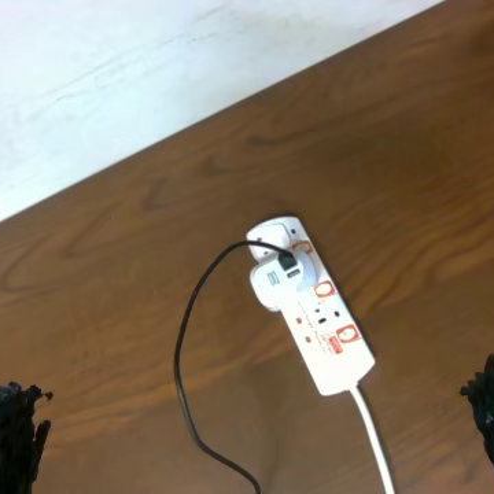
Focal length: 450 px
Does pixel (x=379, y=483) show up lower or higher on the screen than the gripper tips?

lower

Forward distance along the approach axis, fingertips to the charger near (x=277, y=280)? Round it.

35 centimeters

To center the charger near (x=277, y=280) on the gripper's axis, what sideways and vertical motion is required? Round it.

4 centimeters right, then 16 centimeters down

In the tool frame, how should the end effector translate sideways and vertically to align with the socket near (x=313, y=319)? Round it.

8 centimeters right, then 21 centimeters down

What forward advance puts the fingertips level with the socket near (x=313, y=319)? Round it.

34 centimeters

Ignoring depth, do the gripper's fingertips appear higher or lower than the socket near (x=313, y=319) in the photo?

lower

